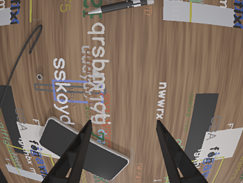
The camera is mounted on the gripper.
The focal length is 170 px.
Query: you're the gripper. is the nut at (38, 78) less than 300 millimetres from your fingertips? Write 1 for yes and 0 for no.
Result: 1
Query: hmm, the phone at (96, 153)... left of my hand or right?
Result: Left for the phone at (96, 153).
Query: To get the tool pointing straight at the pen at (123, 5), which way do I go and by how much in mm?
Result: Slide 1 millimetre left and 118 millimetres up.
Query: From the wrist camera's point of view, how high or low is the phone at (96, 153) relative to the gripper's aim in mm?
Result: A correction of 114 millimetres down.
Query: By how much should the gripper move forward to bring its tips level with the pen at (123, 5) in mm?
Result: The pen at (123, 5): 80 millimetres.
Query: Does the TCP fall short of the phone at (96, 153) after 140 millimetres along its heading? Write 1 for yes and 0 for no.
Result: 0
